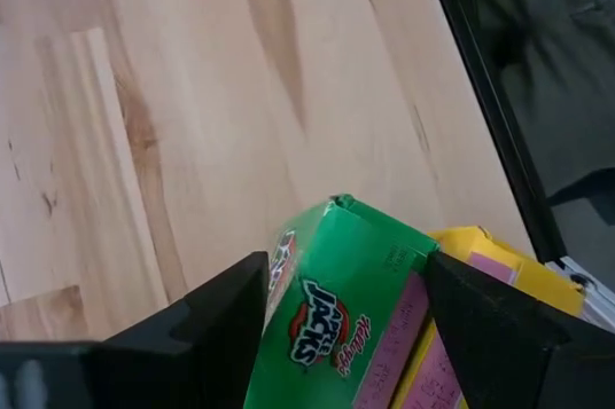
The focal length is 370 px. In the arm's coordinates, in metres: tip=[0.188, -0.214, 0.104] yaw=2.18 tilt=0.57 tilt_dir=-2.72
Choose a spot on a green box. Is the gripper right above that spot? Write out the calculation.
Green box: pixel (340, 306)
Going straight down, the gripper lands at: (353, 270)
Gap right in the picture ≈ -0.005 m
Gap up in the picture ≈ -0.010 m
Picture right, in the arm's axes = (cos(yaw), sin(yaw)) = (cos(2.18), sin(2.18)) = (-0.572, 0.820)
Picture up, in the arm's axes = (-sin(yaw), cos(yaw)) = (-0.820, -0.572)
Move = gap right × picture right + gap up × picture up = -0.005 × (-0.572, 0.820) + (-0.010) × (-0.820, -0.572) = (0.011, 0.002) m
Target = tip + move = (0.188, -0.214) + (0.011, 0.002) = (0.199, -0.212) m
Length of the move = √(0.011² + 0.002²) = 0.011 m
Lined up (within 0.02 m)? 0.011 < 0.02, so yes
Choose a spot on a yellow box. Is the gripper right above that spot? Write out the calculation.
Yellow box: pixel (489, 253)
Going straight down, the gripper lands at: (353, 270)
Gap right in the picture ≈ 0.043 m
Gap up in the picture ≈ 0.005 m
Picture right, in the arm's axes = (cos(yaw), sin(yaw)) = (cos(2.18), sin(2.18)) = (-0.572, 0.820)
Picture up, in the arm's axes = (-sin(yaw), cos(yaw)) = (-0.820, -0.572)
Move = gap right × picture right + gap up × picture up = 0.043 × (-0.572, 0.820) + 0.005 × (-0.820, -0.572) = (-0.029, 0.032) m
Target = tip + move = (0.188, -0.214) + (-0.029, 0.032) = (0.159, -0.182) m
Length of the move = √((-0.029)² + 0.032²) = 0.043 m
Lined up (within 0.02 m)? 0.043 ≥ 0.02, so no
